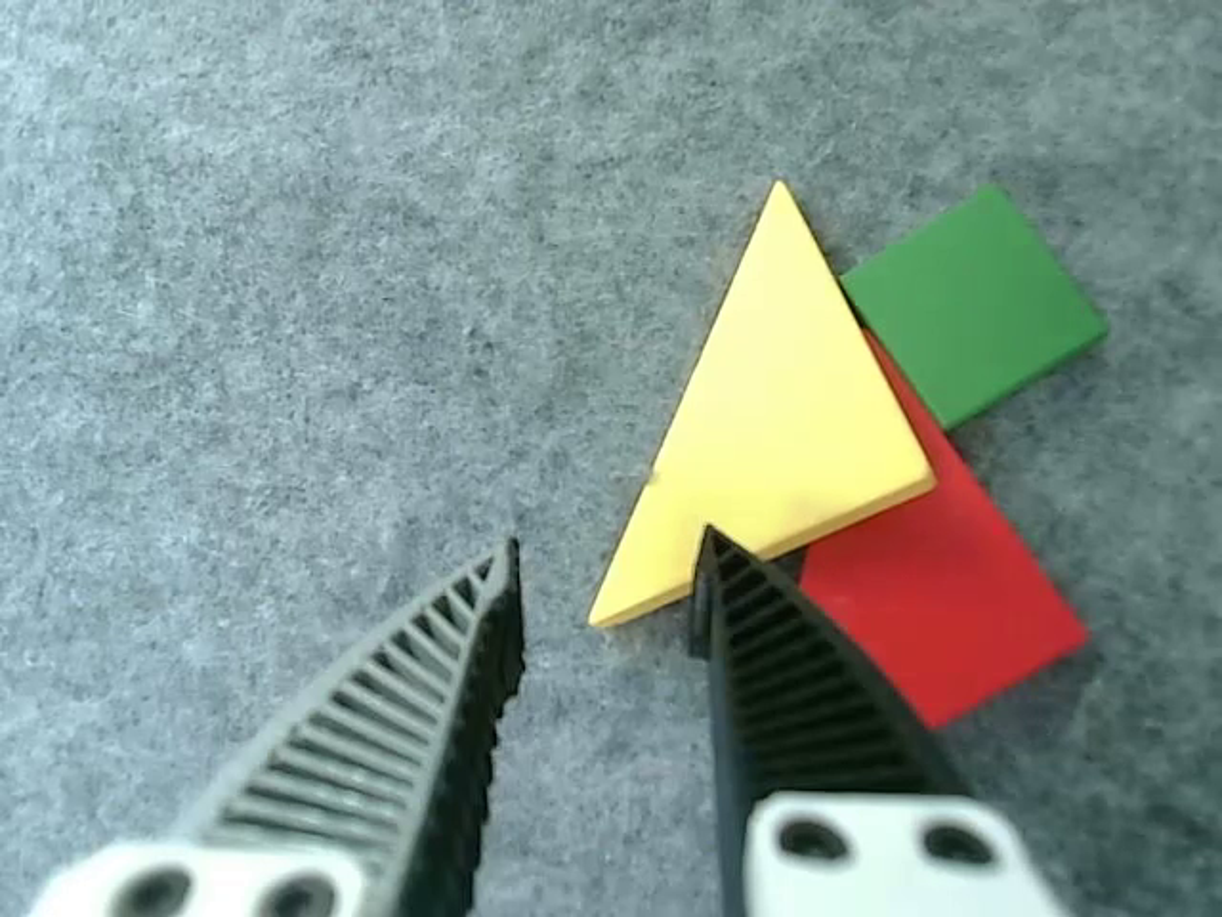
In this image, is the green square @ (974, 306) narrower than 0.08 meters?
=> yep
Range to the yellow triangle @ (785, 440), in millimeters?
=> approximately 156 millimeters
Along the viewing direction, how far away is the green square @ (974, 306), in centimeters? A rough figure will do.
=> approximately 16 centimeters
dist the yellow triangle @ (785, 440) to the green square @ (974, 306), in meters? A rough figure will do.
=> approximately 0.04 meters
